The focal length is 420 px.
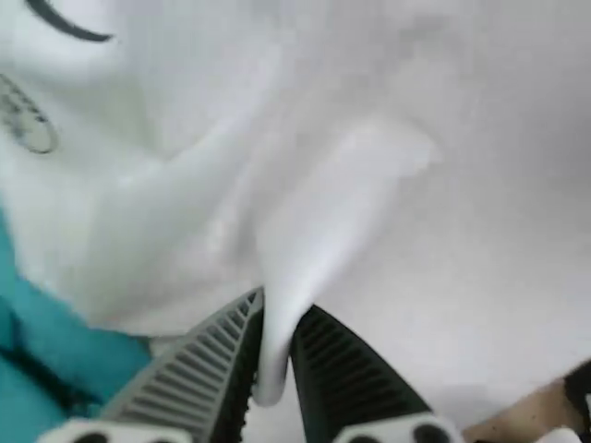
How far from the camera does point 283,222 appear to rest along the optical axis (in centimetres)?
14.8

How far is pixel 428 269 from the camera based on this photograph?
5.91 inches

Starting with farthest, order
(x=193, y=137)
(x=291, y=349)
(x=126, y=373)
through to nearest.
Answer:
(x=126, y=373), (x=193, y=137), (x=291, y=349)

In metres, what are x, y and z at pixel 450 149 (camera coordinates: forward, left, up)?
(0.136, -0.050, 0.024)

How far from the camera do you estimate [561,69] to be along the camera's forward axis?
0.123m

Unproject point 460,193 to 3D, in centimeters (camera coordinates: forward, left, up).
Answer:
(14.0, -5.5, 0.9)

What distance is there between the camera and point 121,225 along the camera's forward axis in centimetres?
15.7

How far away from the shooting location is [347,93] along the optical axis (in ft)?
0.452

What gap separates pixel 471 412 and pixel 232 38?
164mm

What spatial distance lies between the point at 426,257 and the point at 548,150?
2.00 inches

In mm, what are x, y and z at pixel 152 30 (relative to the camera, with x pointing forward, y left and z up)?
(136, 47, 62)

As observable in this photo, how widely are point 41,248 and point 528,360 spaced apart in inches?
7.45

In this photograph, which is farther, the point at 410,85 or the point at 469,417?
the point at 469,417

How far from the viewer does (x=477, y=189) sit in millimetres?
138

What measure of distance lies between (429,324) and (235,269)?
3.00 inches

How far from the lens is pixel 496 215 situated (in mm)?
140

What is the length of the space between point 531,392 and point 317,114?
0.131 metres

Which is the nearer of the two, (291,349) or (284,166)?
(291,349)

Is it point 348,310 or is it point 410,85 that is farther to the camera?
point 348,310

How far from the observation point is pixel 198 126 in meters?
0.145

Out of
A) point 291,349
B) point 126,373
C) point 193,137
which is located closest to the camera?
point 291,349

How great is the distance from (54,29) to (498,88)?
0.143 m

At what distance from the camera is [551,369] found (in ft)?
0.505
